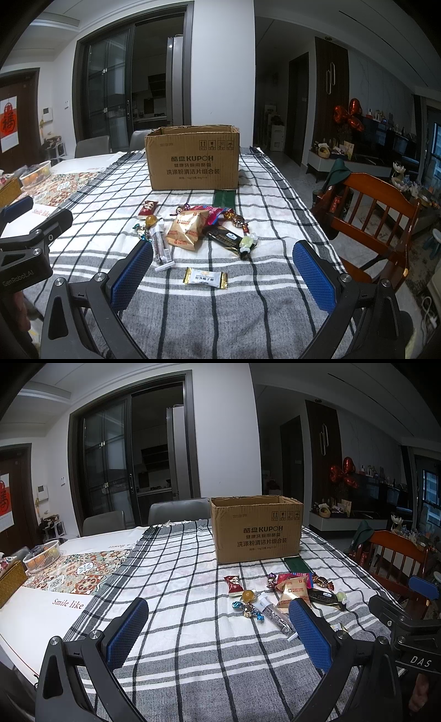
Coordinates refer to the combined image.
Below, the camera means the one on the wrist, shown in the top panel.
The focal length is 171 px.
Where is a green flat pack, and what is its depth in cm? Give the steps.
Position in the image: (224, 198)
Edges: (213, 200), (235, 201)
Apparent span = √((235 - 213)² + (201 - 200)²) = 22 px
Actual span ≈ 4.8 cm
Depth = focal length × actual span / apparent span = 171 × 4.8 / 22 = 37.3 cm
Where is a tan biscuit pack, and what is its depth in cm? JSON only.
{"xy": [187, 228], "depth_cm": 24.5}
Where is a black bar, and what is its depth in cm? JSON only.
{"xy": [226, 239], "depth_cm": 25.3}
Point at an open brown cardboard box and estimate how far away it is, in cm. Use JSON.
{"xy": [193, 159], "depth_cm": 37.0}
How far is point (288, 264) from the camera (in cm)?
21.4
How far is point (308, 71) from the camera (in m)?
1.867
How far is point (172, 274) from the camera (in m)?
0.200
